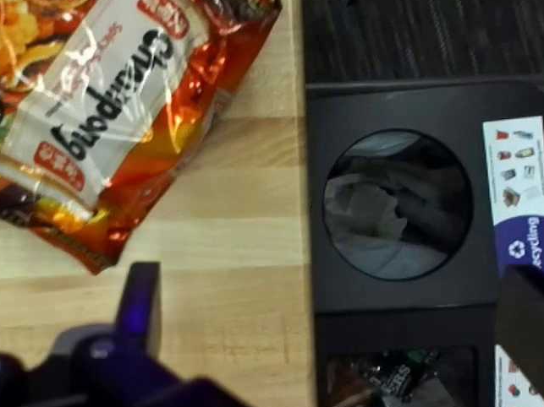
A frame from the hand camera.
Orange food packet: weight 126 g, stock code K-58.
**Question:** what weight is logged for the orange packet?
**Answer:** The logged weight is 126 g.

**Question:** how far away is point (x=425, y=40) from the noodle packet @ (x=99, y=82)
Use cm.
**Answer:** roughly 121.4 centimeters

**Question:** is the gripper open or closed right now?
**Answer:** The gripper is open.

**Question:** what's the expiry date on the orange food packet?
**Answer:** I can't tell the packet's expiry date from this photo.

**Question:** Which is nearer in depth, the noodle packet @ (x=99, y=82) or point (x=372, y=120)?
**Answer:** The noodle packet @ (x=99, y=82), I think.

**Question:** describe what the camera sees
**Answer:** A shiny orange and red food packet lies on a light wooden surface beside black waste bins, with dark gripper fingers at the edges of the view.

